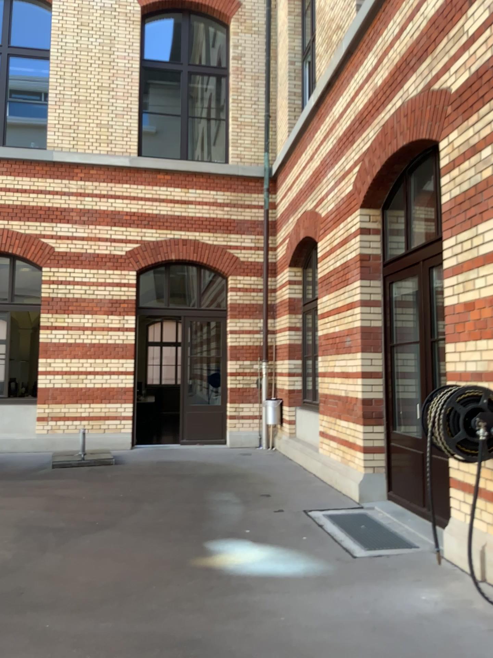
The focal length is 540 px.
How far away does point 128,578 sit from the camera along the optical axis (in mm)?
3605

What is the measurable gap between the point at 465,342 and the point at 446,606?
1763 mm

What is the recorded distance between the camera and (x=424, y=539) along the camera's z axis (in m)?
4.29

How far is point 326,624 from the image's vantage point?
293 cm

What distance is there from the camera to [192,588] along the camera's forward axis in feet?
11.2

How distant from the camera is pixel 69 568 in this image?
12.4 ft

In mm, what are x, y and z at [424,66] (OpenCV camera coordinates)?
(1473, -2174, 4555)

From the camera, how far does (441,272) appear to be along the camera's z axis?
4168 mm

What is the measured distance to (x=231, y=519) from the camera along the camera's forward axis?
16.1 feet

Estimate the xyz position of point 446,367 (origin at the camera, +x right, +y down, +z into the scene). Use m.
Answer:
(1.52, 0.31, 4.15)

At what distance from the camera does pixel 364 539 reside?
14.1 feet

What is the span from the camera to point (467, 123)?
12.6ft

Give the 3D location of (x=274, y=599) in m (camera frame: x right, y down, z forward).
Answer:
(0.16, 1.62, 3.25)

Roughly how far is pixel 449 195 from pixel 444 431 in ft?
5.95
